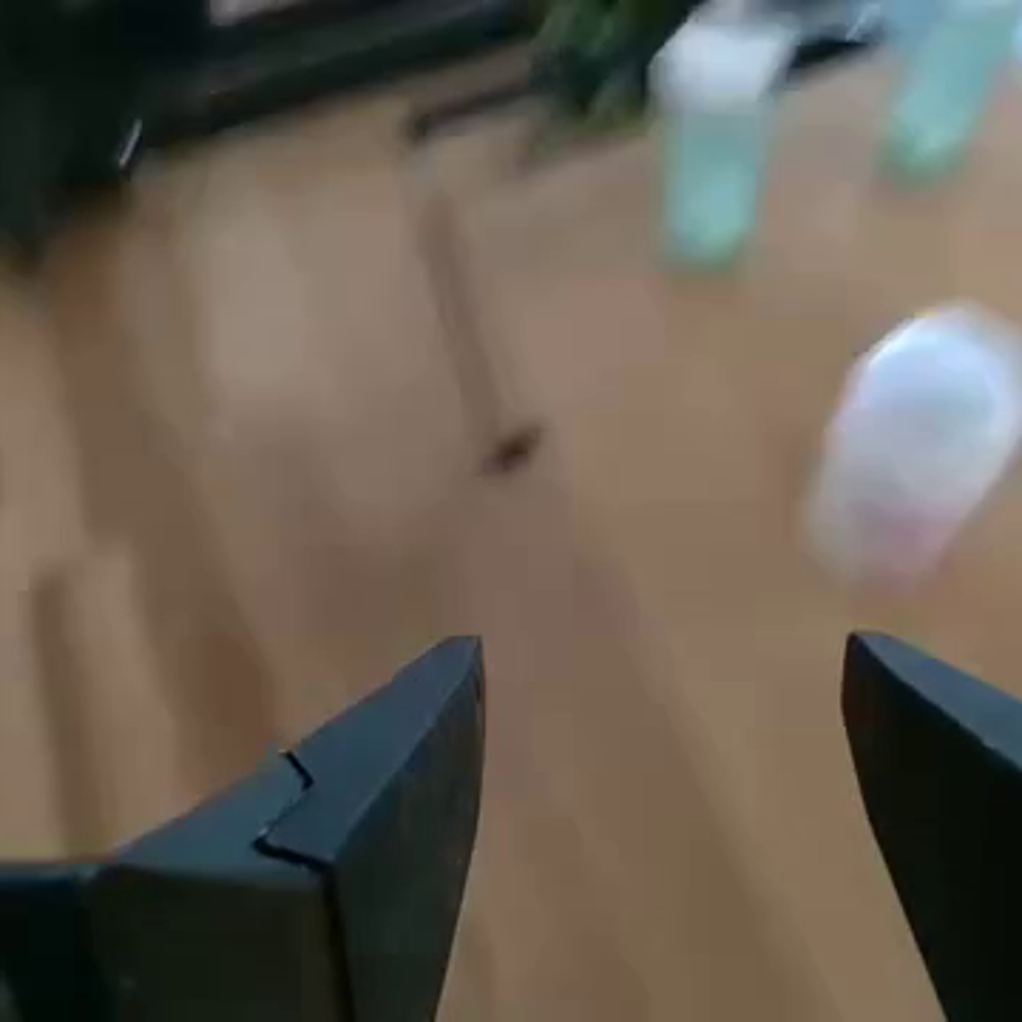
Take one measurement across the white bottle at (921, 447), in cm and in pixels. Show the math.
Physical size ≈ 3.4 cm
Opposite edges: (840, 393), (989, 492)
Size in the image = √((989 - 840)² + (492 - 393)²) = 179 px
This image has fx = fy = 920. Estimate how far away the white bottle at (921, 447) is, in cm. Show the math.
Distance = focal length × physical size / size in the image = 920 × 3.4 / 179 = 17.5 cm
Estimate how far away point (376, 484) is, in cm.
39.8
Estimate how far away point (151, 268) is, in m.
0.455
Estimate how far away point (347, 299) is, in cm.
44.2
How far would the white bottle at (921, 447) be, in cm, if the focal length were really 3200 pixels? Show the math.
Distance = focal length × physical size / size in the image = 3200 × 3.4 / 179 = 60.8 cm
